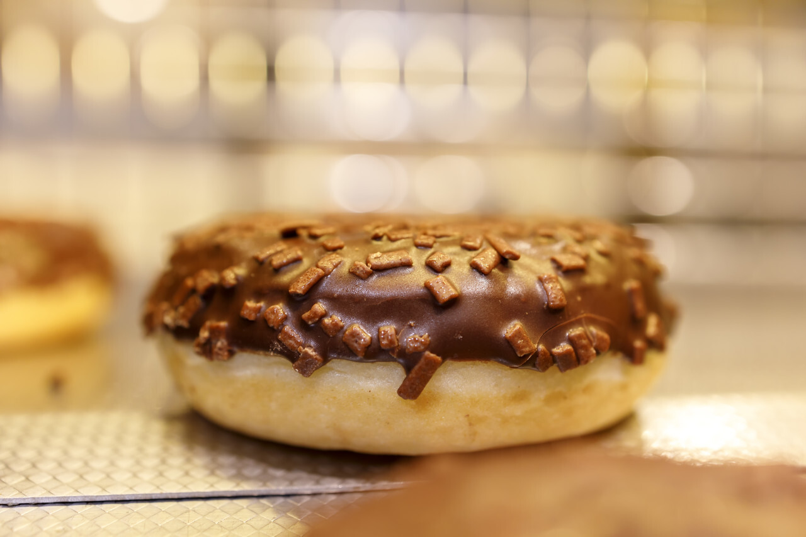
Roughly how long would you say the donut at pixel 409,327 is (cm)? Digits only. 9.0
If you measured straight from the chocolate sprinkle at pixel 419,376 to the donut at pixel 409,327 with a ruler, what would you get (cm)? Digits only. 0.8
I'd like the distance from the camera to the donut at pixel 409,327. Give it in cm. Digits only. 14.3
